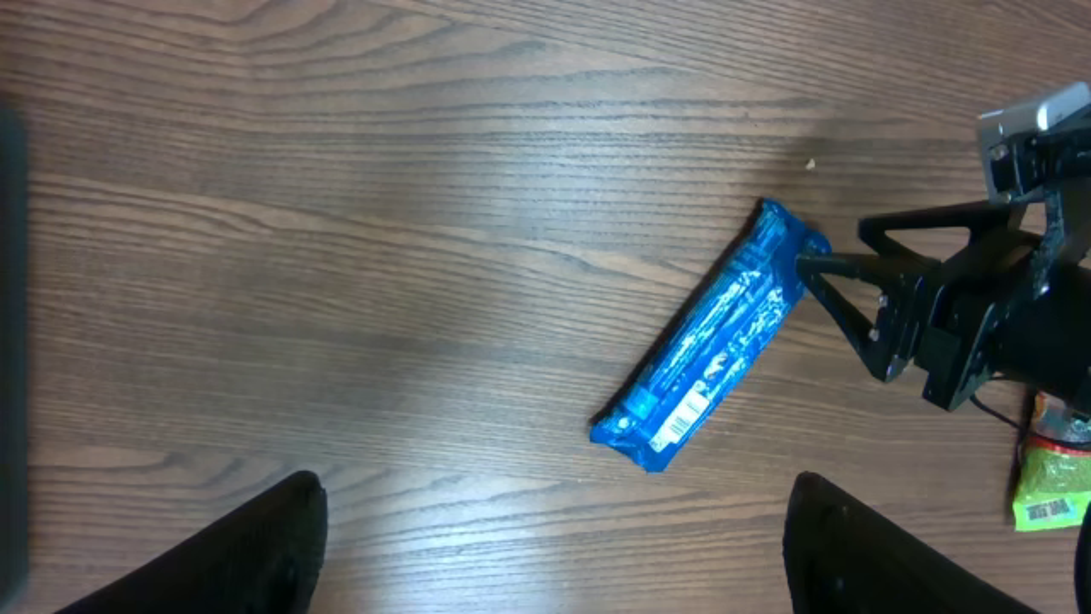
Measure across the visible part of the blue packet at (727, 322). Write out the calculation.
True size ~ 19.4 cm
Endpoints: (627, 456), (802, 223)
Size in pixels = sqrt((802 - 627)**2 + (456 - 223)**2) = 291 px
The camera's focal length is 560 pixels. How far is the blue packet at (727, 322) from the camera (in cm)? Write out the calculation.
Depth = focal length * true size / size in pixels = 560 * 19.4 / 291 = 37.3 cm
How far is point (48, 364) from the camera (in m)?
0.32
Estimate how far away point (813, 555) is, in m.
0.08
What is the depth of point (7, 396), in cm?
31.8
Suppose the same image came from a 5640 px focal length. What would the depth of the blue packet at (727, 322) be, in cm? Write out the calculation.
Depth = focal length * true size / size in pixels = 5640 * 19.4 / 291 = 376.0 cm
